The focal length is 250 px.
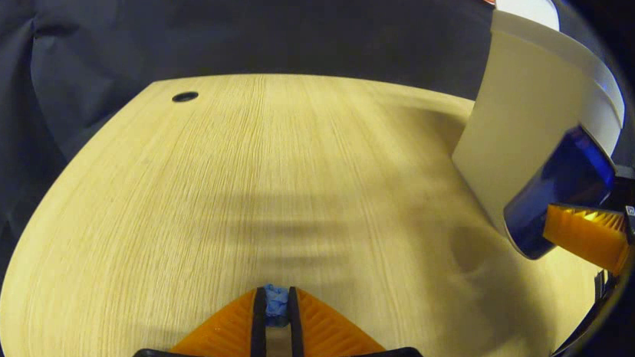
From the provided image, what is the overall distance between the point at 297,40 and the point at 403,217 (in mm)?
427

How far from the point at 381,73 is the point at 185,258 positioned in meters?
0.575

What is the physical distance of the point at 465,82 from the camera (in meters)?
0.516

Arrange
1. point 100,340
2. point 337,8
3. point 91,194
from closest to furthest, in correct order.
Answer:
point 100,340, point 91,194, point 337,8

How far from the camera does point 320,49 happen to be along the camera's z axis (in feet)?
1.490

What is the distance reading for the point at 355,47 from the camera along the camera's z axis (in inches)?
18.26

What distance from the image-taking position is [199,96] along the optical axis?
0.377 m

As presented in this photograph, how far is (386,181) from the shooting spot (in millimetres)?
275

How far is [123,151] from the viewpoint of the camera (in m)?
0.252

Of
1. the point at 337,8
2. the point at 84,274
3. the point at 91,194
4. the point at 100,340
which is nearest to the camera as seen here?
the point at 100,340

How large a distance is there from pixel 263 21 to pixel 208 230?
434 mm

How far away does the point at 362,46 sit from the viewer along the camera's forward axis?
1.528 ft

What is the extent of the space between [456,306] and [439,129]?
33.2 centimetres

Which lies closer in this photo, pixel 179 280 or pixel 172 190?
pixel 179 280

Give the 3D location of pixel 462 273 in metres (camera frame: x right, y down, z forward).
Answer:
(0.145, 0.099, 0.192)

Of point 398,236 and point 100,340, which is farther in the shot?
point 398,236

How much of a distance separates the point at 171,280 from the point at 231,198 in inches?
4.13

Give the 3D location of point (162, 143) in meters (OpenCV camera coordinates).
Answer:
(-0.202, -0.056, 0.274)

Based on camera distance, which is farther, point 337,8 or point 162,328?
point 337,8

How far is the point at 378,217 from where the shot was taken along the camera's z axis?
0.233m

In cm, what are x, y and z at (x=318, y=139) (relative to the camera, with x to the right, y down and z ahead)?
(0.2, -5.8, 31.7)

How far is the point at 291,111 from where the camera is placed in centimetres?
36.4

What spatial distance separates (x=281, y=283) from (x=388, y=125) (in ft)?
1.005
